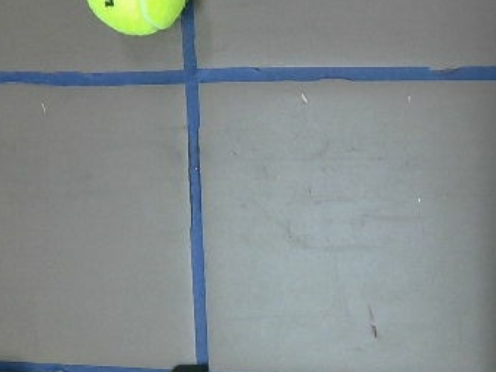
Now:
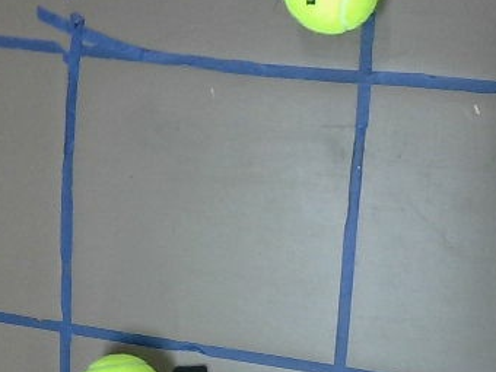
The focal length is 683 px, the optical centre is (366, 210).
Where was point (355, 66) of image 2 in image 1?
[179, 66]
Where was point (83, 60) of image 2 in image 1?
out of view
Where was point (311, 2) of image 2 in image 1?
[109, 3]
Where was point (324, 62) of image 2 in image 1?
[149, 64]
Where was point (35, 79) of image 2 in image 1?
out of view
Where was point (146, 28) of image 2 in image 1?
out of view
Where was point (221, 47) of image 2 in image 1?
[46, 60]
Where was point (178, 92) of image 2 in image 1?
[10, 110]
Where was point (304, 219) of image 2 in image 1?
[149, 226]
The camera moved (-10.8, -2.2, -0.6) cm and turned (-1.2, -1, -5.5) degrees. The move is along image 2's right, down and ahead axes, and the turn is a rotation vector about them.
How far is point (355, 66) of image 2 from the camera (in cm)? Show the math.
Match in image 1: (179, 66)
Lens distortion: small
Corrected for the turn = (179, 66) rotated by (1.2, 1, 5.5) degrees = (206, 35)
Disparity in x = 206 - 355 = -149 px
Pixels from centre = 206 - 366 = -160 px
Depth = (focal length × move right - pixels from centre × move ahead) / disparity = (683 × (-10.8) - (-160) × (-0.6)) / (-149) = (-7376.4 - 96) / (-149) = -7472.4 / (-149) = 50.2 cm
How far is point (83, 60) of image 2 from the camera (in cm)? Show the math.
Match in image 1: out of view, so can't triangulate
Depth by eye ≈ 53.7 cm
